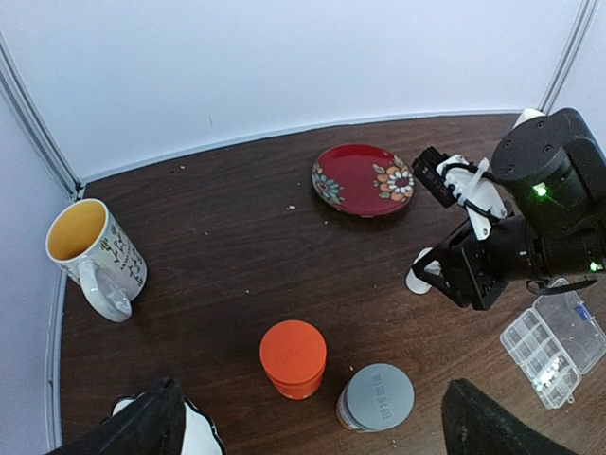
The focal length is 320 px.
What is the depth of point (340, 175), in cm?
48.5
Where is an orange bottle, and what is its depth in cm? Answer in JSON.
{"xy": [294, 357], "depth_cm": 23.0}
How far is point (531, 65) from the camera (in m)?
0.588
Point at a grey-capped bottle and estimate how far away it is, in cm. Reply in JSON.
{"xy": [376, 398], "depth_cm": 21.0}
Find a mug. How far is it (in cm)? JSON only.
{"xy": [91, 252], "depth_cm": 27.2}
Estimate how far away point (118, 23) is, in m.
0.337
